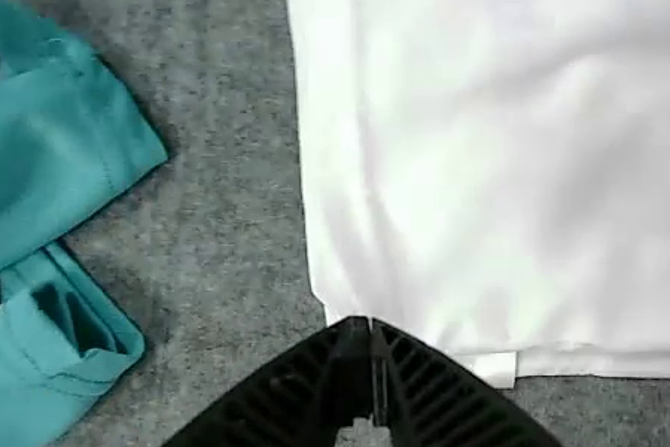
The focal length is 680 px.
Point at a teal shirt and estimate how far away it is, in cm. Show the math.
Pixel: (26, 175)
Edges: (52, 21), (52, 440)
Size in the image = 440 - 21 = 419 px
True size ~ 13.1 cm
Distance = focal length * true size / size in the image = 680 * 13.1 / 419 = 21.3 cm
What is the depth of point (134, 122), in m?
0.214
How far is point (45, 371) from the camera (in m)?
0.201
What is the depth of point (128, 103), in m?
0.214
